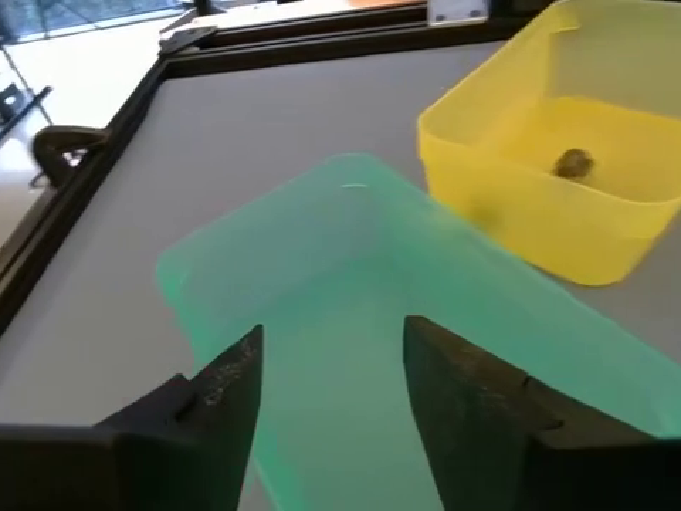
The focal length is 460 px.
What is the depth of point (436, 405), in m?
0.086
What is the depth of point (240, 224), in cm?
23.9
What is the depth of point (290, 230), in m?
0.253
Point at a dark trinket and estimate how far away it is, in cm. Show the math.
Position in the image: (573, 165)
Edges: (555, 164), (593, 164)
Size in the image = 593 - 555 = 38 px
Actual size ≈ 2.2 cm
Distance from the camera = focal length · actual size / size in the image = 460 · 2.2 / 38 = 26.6 cm
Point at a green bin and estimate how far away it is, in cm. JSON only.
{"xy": [390, 312], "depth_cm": 25.1}
